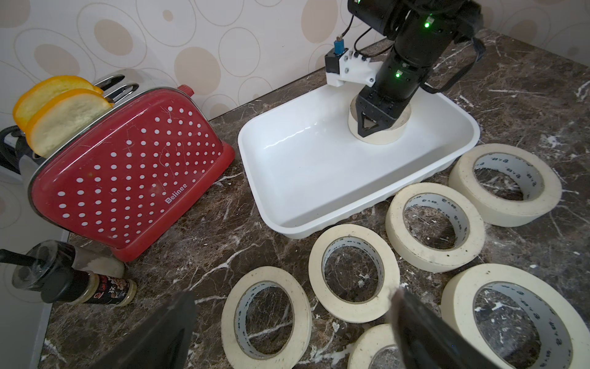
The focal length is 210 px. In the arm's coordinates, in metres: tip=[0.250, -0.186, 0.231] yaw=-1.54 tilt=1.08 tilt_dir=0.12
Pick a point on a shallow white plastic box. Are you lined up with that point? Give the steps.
Shallow white plastic box: pixel (318, 174)
Spot straight below the gripper: (323, 323)
Gap right in the picture ≈ 0.011 m, after correcting for the viewing angle (in raw pixels, the point is left of the landing spot)
Gap up in the picture ≈ 0.227 m
Picture right, in the arm's axes = (cos(yaw), sin(yaw)) = (cos(-1.54), sin(-1.54)) = (0.031, -1.000)
Picture up, in the arm's axes = (-sin(yaw), cos(yaw)) = (1.000, 0.031)
Move = gap right × picture right + gap up × picture up = 0.011 × (0.031, -1.000) + 0.227 × (1.000, 0.031) = (0.227, -0.004) m
Goal = tip + move = (0.250, -0.186) + (0.227, -0.004) = (0.477, -0.190) m
Distance to move = √(0.227² + (-0.004)²) = 0.227 m
Lined up (within 0.02 m)? 0.227 ≥ 0.02, so no
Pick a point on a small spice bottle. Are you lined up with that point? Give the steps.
Small spice bottle: pixel (72, 286)
Spot straight below the gripper: (323, 323)
Gap right in the picture ≈ -0.315 m
Gap up in the picture ≈ 0.039 m
Picture right, in the arm's axes = (cos(yaw), sin(yaw)) = (cos(-1.54), sin(-1.54)) = (0.031, -1.000)
Picture up, in the arm's axes = (-sin(yaw), cos(yaw)) = (1.000, 0.031)
Move = gap right × picture right + gap up × picture up = -0.315 × (0.031, -1.000) + 0.039 × (1.000, 0.031) = (0.029, 0.316) m
Goal = tip + move = (0.250, -0.186) + (0.029, 0.316) = (0.279, 0.130) m
Distance to move = √(0.029² + 0.316²) = 0.317 m
Lined up (within 0.02 m)? 0.317 ≥ 0.02, so no
